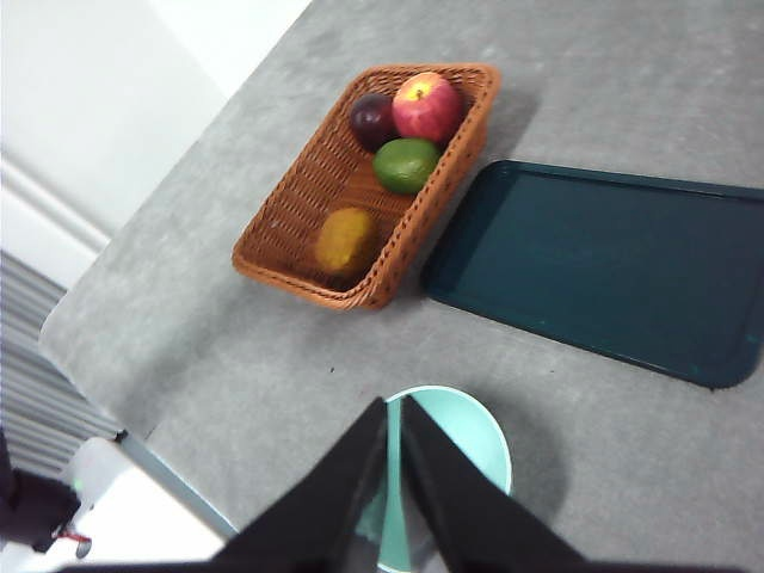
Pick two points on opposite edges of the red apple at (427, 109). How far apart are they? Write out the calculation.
Real span ≈ 6.2 cm
Endpoints: (421, 136), (436, 75)
Span in the image = √((436 − 421)² + (136 − 75)²) = 63 px
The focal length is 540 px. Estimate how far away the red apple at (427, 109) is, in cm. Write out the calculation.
Depth = focal length × real span / span in the image = 540 × 6.2 / 63 = 53.1 cm
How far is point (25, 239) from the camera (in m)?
1.310
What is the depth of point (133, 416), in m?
0.576
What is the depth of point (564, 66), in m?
0.579
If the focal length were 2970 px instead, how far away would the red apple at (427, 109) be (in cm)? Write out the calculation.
Depth = focal length × real span / span in the image = 2970 × 6.2 / 63 = 292.3 cm
